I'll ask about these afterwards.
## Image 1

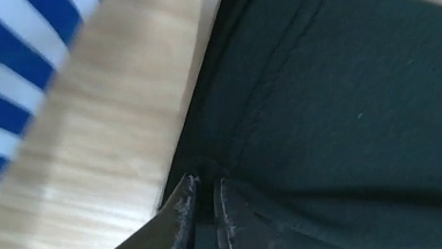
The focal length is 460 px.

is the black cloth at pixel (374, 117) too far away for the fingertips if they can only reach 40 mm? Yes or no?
yes
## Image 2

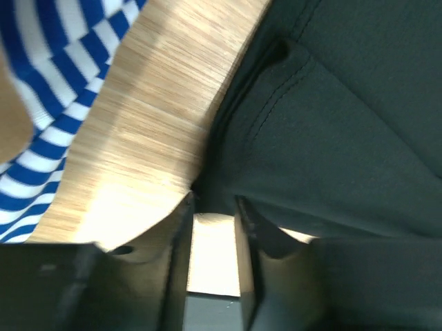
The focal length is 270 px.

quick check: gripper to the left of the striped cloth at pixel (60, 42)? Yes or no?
no
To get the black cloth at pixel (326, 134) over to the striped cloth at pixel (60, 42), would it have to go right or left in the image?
left
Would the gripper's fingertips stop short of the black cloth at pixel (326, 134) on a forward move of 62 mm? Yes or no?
no
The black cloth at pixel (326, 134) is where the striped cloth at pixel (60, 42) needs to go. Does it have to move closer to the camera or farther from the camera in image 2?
farther
